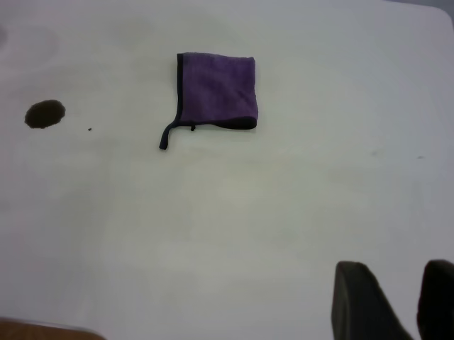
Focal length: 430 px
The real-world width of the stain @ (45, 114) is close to 2.1 inches.
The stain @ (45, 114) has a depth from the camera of 22.6 inches.
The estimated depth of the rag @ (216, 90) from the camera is 23.4 inches.
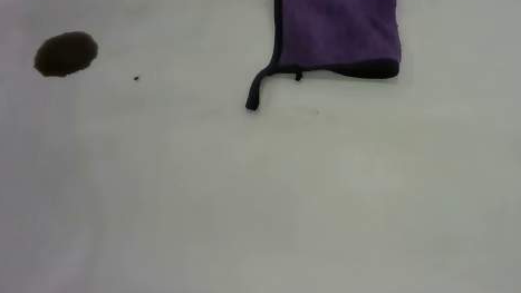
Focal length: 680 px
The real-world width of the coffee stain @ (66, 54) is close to 2.1 inches.
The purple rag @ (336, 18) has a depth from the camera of 23.3 inches.
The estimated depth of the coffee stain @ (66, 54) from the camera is 22.6 inches.
